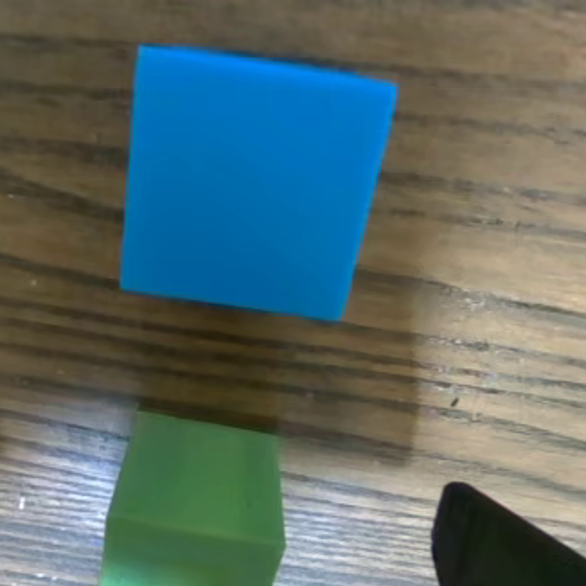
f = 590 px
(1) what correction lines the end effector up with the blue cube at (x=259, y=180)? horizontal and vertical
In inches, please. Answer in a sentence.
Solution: Aligning the claw with the blue cube at (x=259, y=180) in the gripper's own frame takes 0.2 inches right and 2.3 inches up.
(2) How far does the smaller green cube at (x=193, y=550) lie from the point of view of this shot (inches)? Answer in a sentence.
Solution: From the lens, the smaller green cube at (x=193, y=550) is about 3.3 inches away.
